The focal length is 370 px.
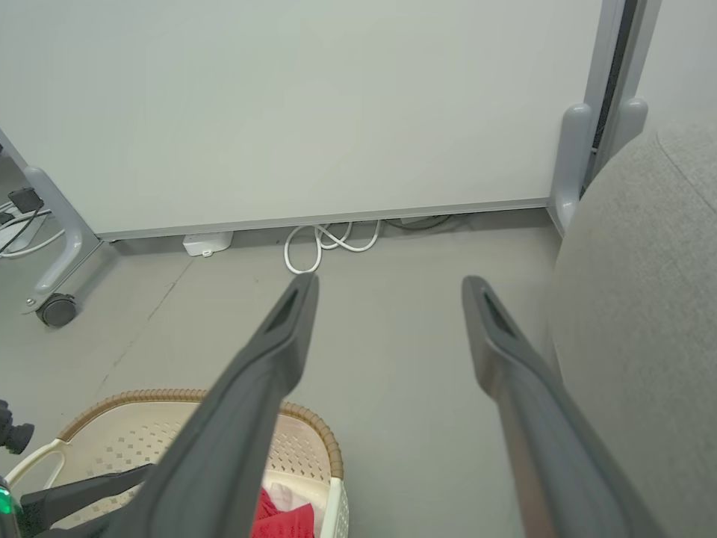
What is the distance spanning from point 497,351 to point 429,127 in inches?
21.34

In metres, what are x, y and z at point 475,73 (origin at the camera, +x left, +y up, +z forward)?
(-0.162, 0.274, 0.493)

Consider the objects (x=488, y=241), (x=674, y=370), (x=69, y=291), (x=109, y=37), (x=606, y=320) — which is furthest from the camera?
(x=69, y=291)

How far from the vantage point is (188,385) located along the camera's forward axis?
0.58 metres

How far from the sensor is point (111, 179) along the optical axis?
0.70 m

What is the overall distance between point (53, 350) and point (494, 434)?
0.76 metres

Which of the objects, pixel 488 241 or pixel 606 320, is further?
pixel 488 241

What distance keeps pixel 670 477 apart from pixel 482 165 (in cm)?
50.8

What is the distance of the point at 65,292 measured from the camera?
79.8 centimetres

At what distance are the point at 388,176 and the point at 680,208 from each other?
468 mm

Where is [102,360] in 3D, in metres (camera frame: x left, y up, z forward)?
(0.432, -0.155, 0.647)

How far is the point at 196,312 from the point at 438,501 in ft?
1.68

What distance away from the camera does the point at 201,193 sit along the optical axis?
70.0 centimetres

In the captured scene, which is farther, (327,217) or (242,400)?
(327,217)

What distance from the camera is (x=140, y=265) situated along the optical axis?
827 millimetres

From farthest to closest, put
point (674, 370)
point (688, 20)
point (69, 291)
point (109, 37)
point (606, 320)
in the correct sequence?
point (69, 291) > point (109, 37) > point (688, 20) > point (606, 320) > point (674, 370)

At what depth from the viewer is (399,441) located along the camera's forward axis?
450 millimetres

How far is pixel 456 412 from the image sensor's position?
0.46 meters

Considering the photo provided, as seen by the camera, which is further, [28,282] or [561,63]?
[28,282]

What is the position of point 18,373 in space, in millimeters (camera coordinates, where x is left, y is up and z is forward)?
(594, -182, 666)

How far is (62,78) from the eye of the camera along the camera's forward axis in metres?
0.58

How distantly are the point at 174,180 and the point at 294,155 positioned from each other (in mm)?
238

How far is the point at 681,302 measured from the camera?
0.18m
